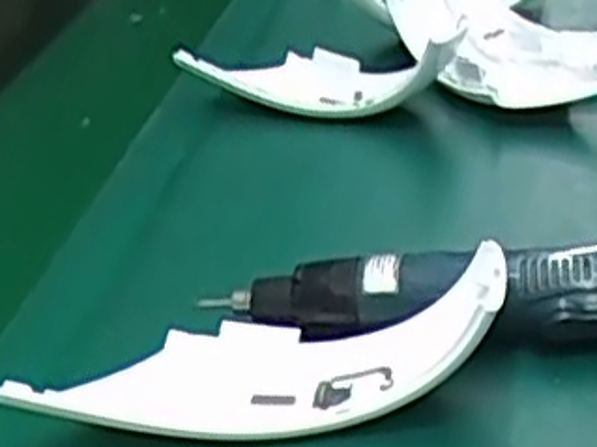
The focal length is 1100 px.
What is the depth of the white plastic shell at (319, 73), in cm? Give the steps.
Edges: (171, 58), (463, 37)
True size ≈ 17.0 cm
Size in the image = √((463 - 171)² + (58 - 37)²) = 293 px
Depth = focal length × true size / size in the image = 1100 × 17.0 / 293 = 63.8 cm
